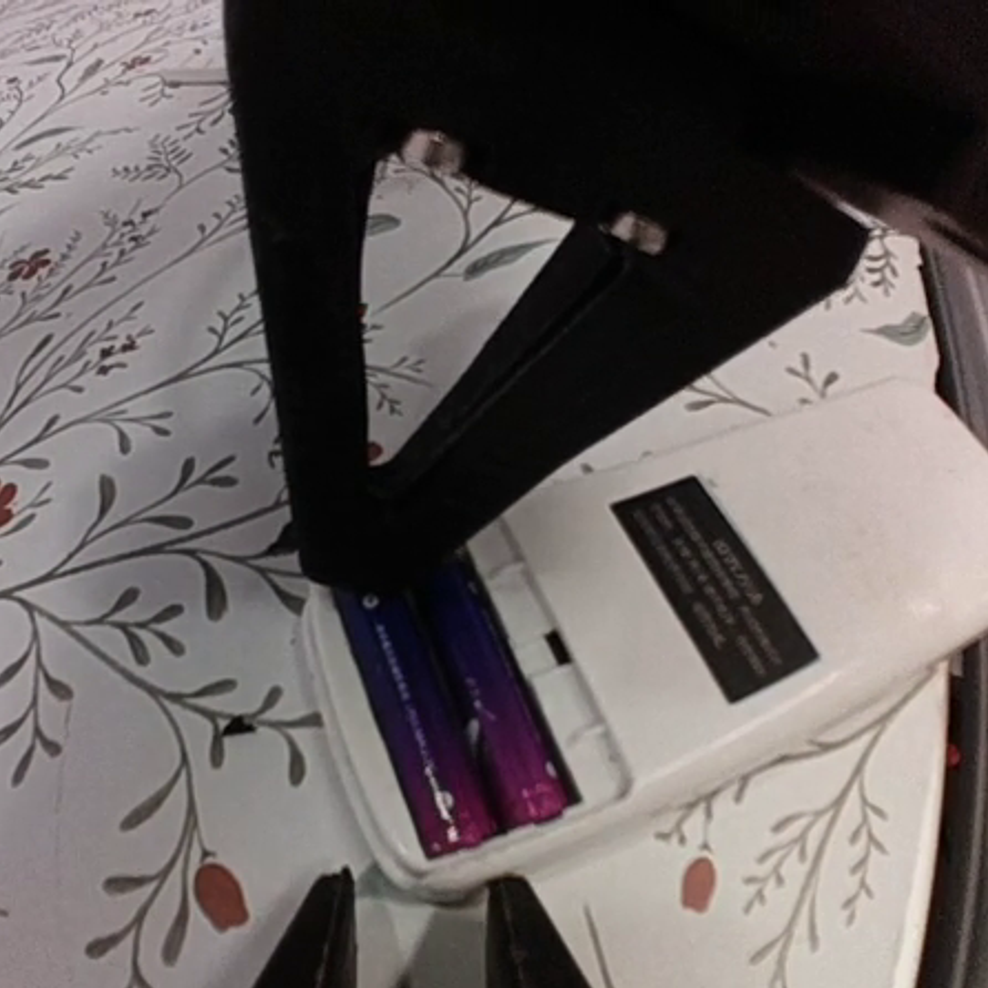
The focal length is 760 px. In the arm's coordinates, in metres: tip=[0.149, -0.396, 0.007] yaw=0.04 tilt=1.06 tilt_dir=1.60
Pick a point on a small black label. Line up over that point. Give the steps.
Small black label: at (752, 643)
Where the gripper would land: (421, 904)
Gap right in the picture ≈ 0.048 m
Gap up in the picture ≈ 0.032 m
Picture right, in the arm's axes = (cos(yaw), sin(yaw)) = (cos(0.04), sin(0.04)) = (0.999, 0.040)
Picture up, in the arm's axes = (-sin(yaw), cos(yaw)) = (-0.040, 0.999)
Move = gap right × picture right + gap up × picture up = 0.048 × (0.999, 0.040) + 0.032 × (-0.040, 0.999) = (0.047, 0.034) m
Goal = tip + move = (0.149, -0.396) + (0.047, 0.034) = (0.196, -0.362) m
Distance to move = √(0.047² + 0.034²) = 0.058 m
Lined up already (within 0.02 m)? 0.058 ≥ 0.02, so no
